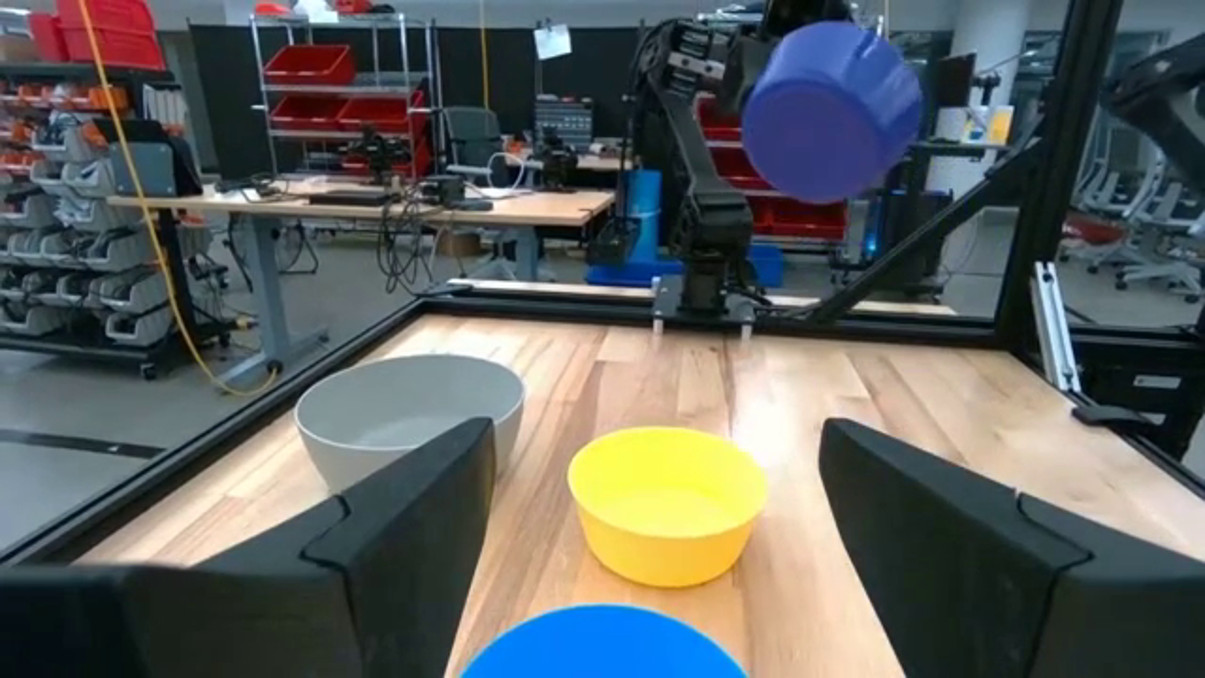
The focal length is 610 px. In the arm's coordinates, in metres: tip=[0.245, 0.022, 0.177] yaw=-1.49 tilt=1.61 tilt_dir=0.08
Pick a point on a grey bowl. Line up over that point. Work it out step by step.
Grey bowl: pixel (383, 405)
Where the gripper would land: below the image
Offset right in the image: about -0.184 m
Offset up in the image: about 0.345 m
Image right, in the arm's axes = (cos(yaw), sin(yaw)) = (cos(-1.49), sin(-1.49)) = (0.081, -0.997)
Image up, in the arm's axes = (-sin(yaw), cos(yaw)) = (0.997, 0.081)
Move = offset right * image right + offset up * image up = -0.184 * (0.081, -0.997) + 0.345 * (0.997, 0.081) = (0.329, 0.211) m
New position = tip + move = (0.245, 0.022) + (0.329, 0.211) = (0.574, 0.233) m
Distance to move = sqrt(0.329^2 + 0.211^2) = 0.391 m
Lined up already (within 0.02 m)? 0.391 >= 0.02, so no
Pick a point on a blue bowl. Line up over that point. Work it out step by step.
Blue bowl: pixel (588, 641)
Where the gripper would land: below the image
Offset right in the image: about -0.013 m
Offset up in the image: about 0.111 m
Image right, in the arm's axes = (cos(yaw), sin(yaw)) = (cos(-1.49), sin(-1.49)) = (0.081, -0.997)
Image up, in the arm's axes = (-sin(yaw), cos(yaw)) = (0.997, 0.081)
Move = offset right * image right + offset up * image up = -0.013 * (0.081, -0.997) + 0.111 * (0.997, 0.081) = (0.110, 0.022) m
New position = tip + move = (0.245, 0.022) + (0.110, 0.022) = (0.355, 0.044) m
Distance to move = sqrt(0.110^2 + 0.022^2) = 0.112 m
Lined up already (within 0.02 m)? 0.112 >= 0.02, so no
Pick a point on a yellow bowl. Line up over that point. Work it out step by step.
Yellow bowl: pixel (667, 486)
Where the gripper would land: below the image
Offset right in the image: about 0.036 m
Offset up in the image: about 0.270 m
Image right, in the arm's axes = (cos(yaw), sin(yaw)) = (cos(-1.49), sin(-1.49)) = (0.081, -0.997)
Image up, in the arm's axes = (-sin(yaw), cos(yaw)) = (0.997, 0.081)
Move = offset right * image right + offset up * image up = 0.036 * (0.081, -0.997) + 0.270 * (0.997, 0.081) = (0.272, -0.014) m
New position = tip + move = (0.245, 0.022) + (0.272, -0.014) = (0.517, 0.008) m
Distance to move = sqrt(0.272^2 + (-0.014)^2) = 0.272 m
Lined up already (within 0.02 m)? 0.272 >= 0.02, so no
